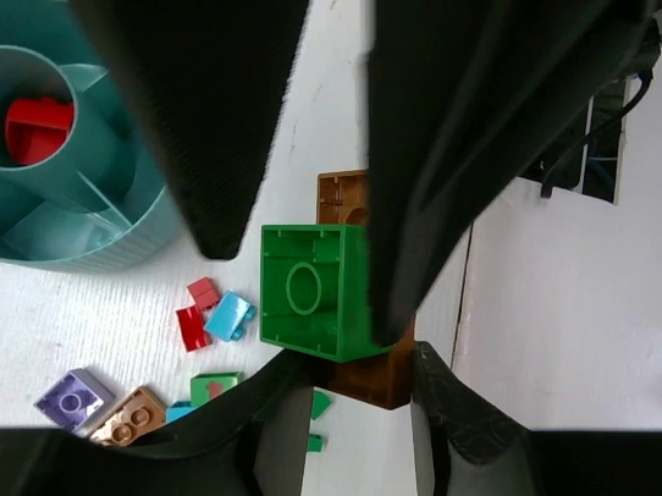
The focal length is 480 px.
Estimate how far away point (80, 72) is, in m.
0.32
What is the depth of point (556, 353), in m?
0.41
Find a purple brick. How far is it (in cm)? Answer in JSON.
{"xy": [77, 396], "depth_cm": 32.0}
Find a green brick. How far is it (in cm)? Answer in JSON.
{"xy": [316, 312], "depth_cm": 12.0}
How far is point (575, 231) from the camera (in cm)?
42.1
